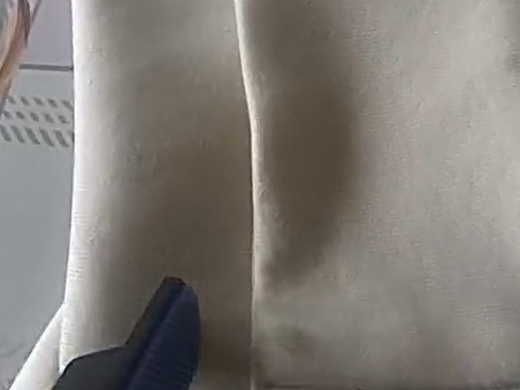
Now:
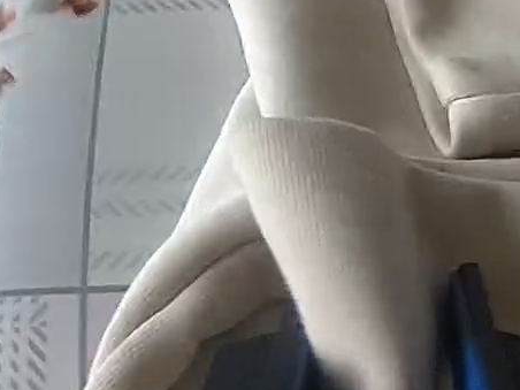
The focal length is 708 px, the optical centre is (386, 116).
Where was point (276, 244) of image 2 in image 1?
out of view
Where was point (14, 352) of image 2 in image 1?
out of view
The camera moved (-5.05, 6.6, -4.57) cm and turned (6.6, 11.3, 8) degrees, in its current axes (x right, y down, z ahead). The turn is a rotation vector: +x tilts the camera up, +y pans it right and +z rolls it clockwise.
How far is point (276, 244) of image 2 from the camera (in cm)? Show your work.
Match in image 1: out of view, so can't triangulate
Estimated depth ≈ 10.5 cm
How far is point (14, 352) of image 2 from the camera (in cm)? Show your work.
Match in image 1: out of view, so can't triangulate
Estimated depth ≈ 12.8 cm
